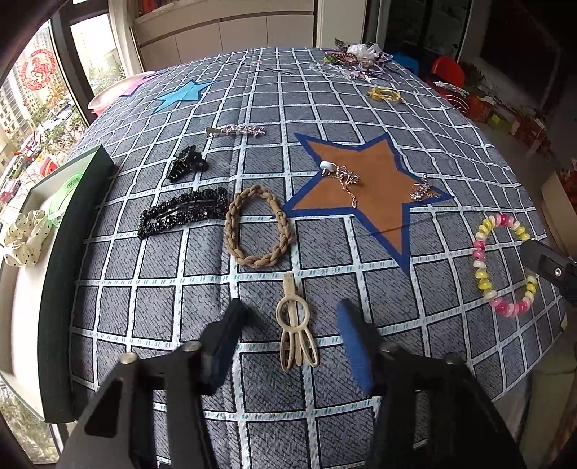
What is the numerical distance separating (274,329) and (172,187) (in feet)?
0.489

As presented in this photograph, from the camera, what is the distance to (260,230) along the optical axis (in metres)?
0.153

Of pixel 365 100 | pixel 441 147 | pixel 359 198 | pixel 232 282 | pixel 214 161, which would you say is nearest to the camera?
pixel 232 282

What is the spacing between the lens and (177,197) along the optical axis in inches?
6.32

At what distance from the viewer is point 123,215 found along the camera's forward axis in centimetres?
16.2

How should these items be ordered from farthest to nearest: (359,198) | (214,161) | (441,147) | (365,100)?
(365,100) > (441,147) > (214,161) > (359,198)

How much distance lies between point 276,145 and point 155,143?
15.2cm

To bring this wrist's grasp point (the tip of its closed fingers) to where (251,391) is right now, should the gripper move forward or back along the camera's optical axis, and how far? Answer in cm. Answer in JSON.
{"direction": "back", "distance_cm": 2.5}

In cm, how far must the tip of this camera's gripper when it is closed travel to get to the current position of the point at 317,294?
1.7

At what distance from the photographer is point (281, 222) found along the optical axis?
14.9 centimetres

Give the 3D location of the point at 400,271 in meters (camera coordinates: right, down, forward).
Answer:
(0.075, 0.017, 0.139)

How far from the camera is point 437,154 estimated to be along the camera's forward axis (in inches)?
7.91

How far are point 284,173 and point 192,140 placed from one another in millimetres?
121

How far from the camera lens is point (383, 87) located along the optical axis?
28.0cm

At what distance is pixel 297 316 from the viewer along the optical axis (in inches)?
4.94

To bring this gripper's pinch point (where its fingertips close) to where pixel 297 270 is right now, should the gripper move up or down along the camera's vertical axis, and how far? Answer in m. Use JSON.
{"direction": "up", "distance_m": 0.020}

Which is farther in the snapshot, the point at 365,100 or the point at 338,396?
the point at 365,100

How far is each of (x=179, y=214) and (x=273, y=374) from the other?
129mm

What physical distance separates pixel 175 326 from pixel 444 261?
196 millimetres

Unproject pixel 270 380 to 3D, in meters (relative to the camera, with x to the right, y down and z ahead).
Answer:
(-0.012, 0.075, 0.109)

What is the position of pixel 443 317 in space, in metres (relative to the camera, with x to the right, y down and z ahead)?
(0.106, 0.049, 0.123)

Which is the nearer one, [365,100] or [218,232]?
[218,232]

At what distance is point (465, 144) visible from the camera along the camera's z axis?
229 mm

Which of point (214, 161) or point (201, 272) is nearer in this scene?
point (201, 272)

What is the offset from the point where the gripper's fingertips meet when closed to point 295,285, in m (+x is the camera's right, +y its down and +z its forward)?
(0.003, -0.011, 0.004)

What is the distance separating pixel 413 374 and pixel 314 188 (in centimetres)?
14.6

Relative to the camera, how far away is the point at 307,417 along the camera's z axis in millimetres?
99
